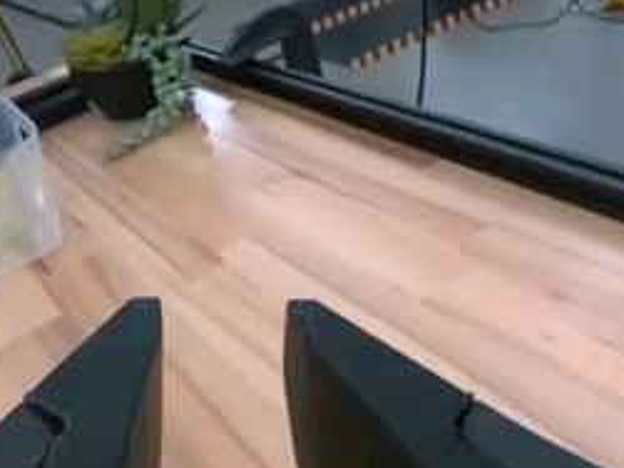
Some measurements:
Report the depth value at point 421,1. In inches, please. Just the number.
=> 131.8
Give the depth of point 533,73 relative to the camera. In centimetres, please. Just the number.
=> 259.8
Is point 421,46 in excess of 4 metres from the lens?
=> no
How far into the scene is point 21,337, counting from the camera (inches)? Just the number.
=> 17.6
